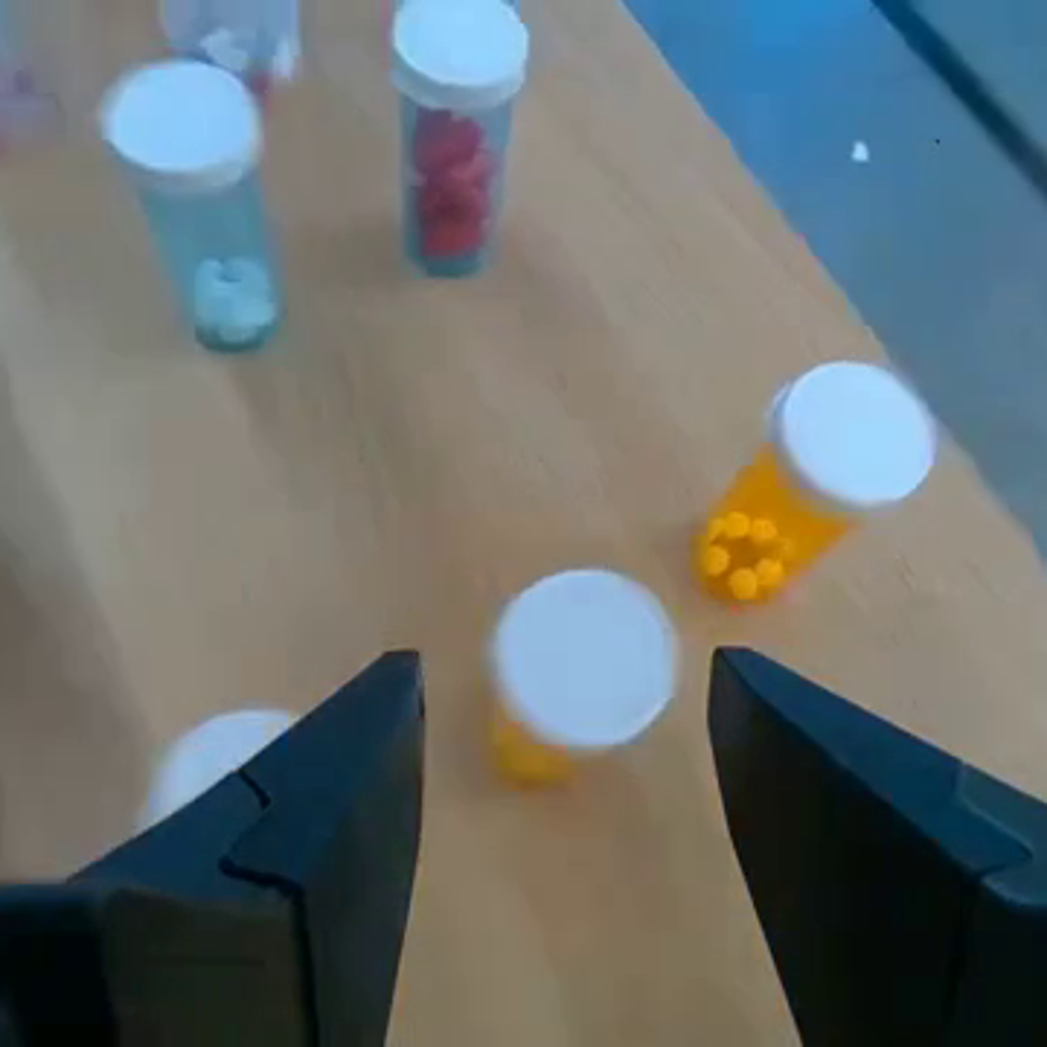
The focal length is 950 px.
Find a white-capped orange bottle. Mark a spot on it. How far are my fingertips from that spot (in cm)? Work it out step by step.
Where the fingertips would meet: at (584, 685), depth: about 10.9 cm
White-capped orange bottle: at (568, 676), depth: about 13.4 cm
Ahead = object depth - fingertip depth = 13.4 - 10.9 = 2.5 cm
Right of the fingertips: about 0.0 cm
Down from the fingertips: about 0.3 cm
Straight-line distance = sqrt(ahead^2 + right^2 + down^2) = sqrt(2.5^2 + 0.0^2 + 0.3^2) = 2.5 cm
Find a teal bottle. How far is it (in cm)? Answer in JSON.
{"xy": [196, 199], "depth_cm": 16.9}
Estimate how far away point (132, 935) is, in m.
0.04
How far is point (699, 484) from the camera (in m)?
0.22
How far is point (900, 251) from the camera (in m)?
1.49
